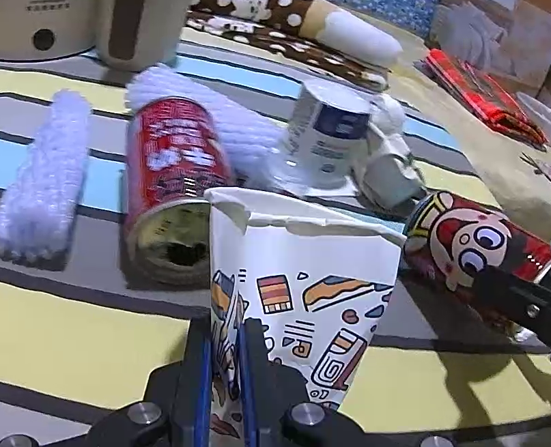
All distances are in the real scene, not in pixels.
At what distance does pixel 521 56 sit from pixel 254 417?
4.739ft

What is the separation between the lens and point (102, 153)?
0.23 meters

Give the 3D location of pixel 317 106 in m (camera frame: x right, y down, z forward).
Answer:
(0.026, -0.070, 0.246)

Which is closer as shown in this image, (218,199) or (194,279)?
(218,199)

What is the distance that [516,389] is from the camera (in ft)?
0.64

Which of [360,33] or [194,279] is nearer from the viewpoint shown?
[194,279]

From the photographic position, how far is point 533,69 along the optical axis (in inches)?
45.99

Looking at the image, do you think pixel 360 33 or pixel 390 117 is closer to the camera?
pixel 390 117

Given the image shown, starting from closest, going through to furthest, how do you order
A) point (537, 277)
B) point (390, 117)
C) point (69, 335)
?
point (69, 335) < point (537, 277) < point (390, 117)

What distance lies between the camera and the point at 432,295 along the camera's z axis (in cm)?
23.1

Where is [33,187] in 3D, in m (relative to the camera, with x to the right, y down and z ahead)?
(-0.100, -0.015, 0.154)

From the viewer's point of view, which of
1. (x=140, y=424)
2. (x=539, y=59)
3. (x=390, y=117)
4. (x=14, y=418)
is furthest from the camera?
(x=539, y=59)

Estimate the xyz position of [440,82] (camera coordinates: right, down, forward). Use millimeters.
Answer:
(444, -367, 1012)

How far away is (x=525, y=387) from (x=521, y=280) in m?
0.09

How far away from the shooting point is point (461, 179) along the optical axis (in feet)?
1.24

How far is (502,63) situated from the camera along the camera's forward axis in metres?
1.14

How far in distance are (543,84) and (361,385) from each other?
153.4cm

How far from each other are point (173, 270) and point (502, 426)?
7.11 inches

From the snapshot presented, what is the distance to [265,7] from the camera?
704 millimetres

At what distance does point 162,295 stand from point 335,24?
687 millimetres

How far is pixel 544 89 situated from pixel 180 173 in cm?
155.9

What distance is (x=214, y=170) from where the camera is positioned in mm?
169

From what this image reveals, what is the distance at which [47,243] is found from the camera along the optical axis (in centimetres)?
15.3
